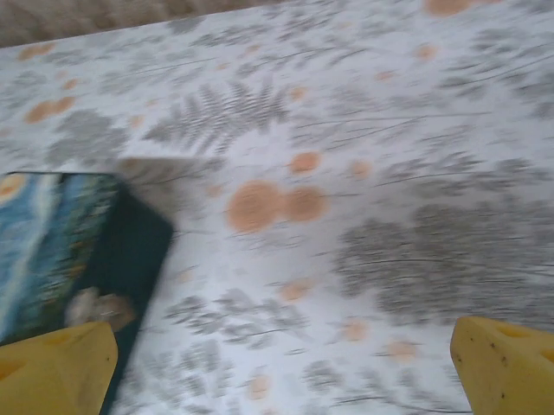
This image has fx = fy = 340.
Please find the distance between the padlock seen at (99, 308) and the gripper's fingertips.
0.169m.
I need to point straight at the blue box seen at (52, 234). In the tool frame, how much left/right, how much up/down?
Left: 0.148m / down: 0.037m.
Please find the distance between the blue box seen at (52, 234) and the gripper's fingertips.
0.195m.
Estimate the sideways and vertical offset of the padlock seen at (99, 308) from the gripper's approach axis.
Left: 0.115m / down: 0.077m.
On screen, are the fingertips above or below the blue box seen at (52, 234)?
Below.
